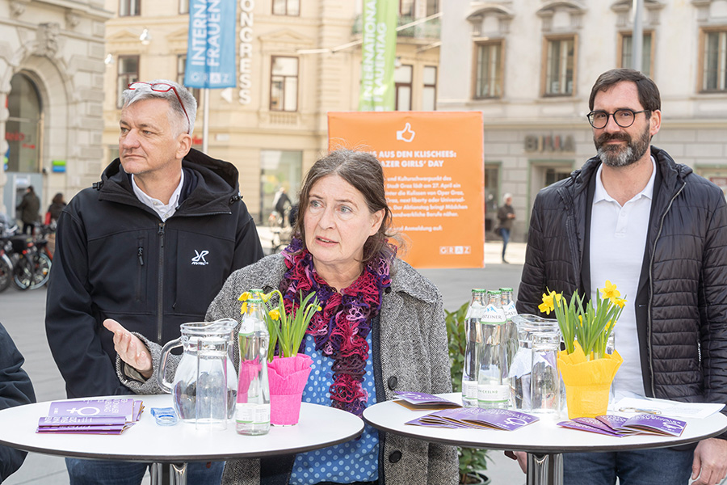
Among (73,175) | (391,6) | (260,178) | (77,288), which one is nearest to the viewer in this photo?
(77,288)

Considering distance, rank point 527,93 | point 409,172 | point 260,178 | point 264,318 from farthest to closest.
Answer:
point 260,178 > point 527,93 > point 409,172 > point 264,318

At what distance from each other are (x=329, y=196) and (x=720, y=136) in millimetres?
25506

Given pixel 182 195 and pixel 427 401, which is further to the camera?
pixel 182 195

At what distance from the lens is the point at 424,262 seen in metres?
5.76

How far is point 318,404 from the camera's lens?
286 cm

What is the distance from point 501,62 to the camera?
95.4 feet

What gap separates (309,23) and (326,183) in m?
33.0

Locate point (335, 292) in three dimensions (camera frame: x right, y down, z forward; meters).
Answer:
(-0.10, 0.17, 3.08)

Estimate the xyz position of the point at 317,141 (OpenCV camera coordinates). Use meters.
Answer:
(-1.84, -3.98, 34.66)

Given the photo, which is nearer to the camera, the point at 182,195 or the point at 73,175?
the point at 182,195

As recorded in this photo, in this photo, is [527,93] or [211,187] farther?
[527,93]

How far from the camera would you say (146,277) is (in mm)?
3461

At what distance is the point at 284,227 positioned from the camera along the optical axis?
1059 inches

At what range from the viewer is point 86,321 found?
330 centimetres

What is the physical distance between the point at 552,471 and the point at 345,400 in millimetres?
689

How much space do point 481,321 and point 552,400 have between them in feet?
1.12

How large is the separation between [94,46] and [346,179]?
1830 cm

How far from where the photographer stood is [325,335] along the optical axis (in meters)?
2.93

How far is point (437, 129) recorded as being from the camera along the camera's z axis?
565 cm

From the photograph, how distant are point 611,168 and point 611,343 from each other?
38.4 inches

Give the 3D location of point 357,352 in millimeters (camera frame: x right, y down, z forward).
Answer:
(-20, 364, 2914)

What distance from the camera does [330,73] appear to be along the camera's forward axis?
34.1 metres
